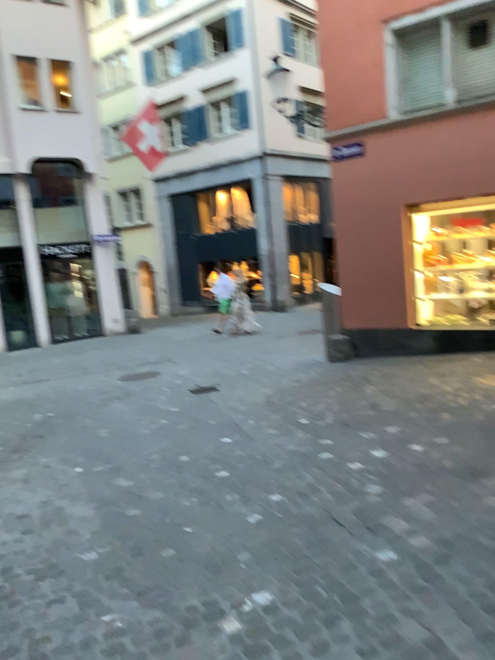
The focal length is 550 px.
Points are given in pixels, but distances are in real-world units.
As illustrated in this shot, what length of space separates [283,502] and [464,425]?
2061 millimetres

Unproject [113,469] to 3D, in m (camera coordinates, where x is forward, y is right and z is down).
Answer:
(4.55, -1.11, 1.22)

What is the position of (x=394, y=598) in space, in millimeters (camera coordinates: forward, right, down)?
(2371, 642, 1193)

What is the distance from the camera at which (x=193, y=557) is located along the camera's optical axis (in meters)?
2.94

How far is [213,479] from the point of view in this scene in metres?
4.12

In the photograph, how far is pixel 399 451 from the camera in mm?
4336

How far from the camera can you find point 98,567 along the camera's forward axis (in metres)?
2.92

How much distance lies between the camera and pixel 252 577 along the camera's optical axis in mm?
2670

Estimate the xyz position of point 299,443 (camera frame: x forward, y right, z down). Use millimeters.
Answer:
(4812, 463, 1062)

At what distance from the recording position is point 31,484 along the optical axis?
4359 millimetres

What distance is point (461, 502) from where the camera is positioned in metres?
3.28

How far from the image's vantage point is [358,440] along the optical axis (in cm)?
472

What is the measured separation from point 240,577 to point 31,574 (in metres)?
1.13

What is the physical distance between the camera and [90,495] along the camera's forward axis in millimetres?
4008

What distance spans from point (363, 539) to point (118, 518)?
158cm
